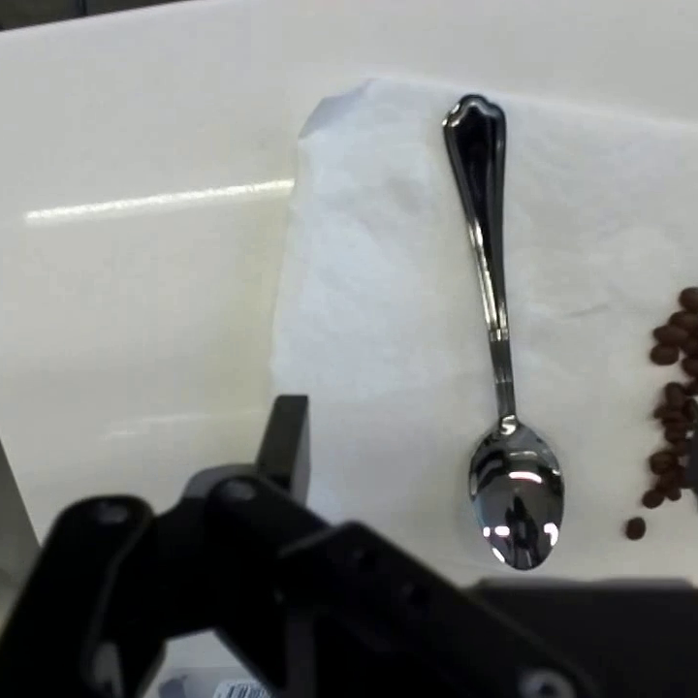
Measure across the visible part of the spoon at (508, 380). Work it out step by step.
Physical size ≈ 16.3 cm
Edge pixels: (488, 100), (522, 569)
Apparent size = √((522 − 488)² + (569 − 100)²) = 470 px
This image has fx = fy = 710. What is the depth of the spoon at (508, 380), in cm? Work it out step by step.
Distance from the camera = focal length × physical size / apparent size = 710 × 16.3 / 470 = 24.6 cm
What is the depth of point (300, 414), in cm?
14.5
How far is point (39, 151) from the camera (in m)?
0.240
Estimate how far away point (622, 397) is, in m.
0.256
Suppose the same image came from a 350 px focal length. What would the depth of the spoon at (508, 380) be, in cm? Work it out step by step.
Distance from the camera = focal length × physical size / apparent size = 350 × 16.3 / 470 = 12.1 cm
